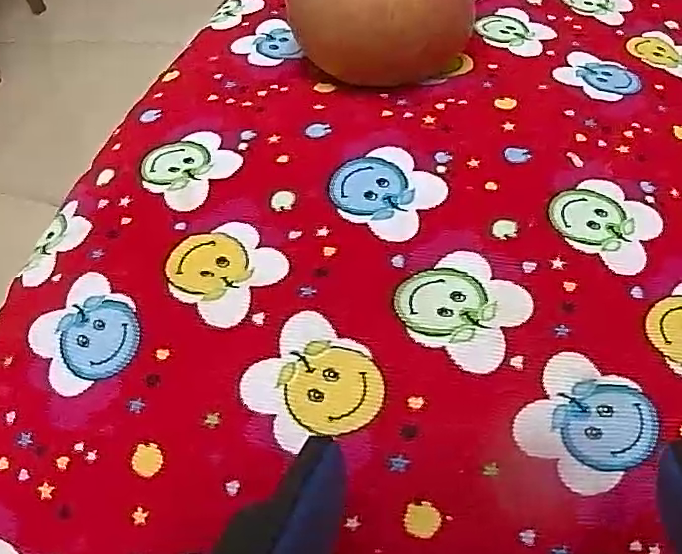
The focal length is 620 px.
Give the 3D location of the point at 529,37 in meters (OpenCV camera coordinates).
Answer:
(0.082, -0.112, 0.259)

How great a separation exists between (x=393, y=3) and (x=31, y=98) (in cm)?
137.7

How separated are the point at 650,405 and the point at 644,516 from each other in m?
0.032

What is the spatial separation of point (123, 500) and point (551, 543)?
108 millimetres

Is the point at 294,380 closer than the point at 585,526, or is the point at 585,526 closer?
the point at 585,526

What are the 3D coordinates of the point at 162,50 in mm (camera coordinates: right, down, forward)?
(-441, -513, 1328)

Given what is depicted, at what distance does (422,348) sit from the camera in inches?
6.50

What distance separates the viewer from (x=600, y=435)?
5.66 inches

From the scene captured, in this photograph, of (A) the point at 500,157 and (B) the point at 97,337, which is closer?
(B) the point at 97,337

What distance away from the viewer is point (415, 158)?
0.690ft

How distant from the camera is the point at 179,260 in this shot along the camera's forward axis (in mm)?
190

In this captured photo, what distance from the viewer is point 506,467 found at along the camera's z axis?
0.468 feet

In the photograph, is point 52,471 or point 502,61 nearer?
point 52,471

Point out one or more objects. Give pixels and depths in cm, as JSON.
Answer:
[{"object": "round reddish-orange apple", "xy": [379, 7], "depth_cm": 21.1}, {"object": "worktop", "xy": [477, 150], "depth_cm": 21.0}]

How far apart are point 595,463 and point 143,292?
0.455 ft

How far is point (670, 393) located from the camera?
148mm

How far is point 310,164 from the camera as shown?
21.3cm

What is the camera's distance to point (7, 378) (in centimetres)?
16.9
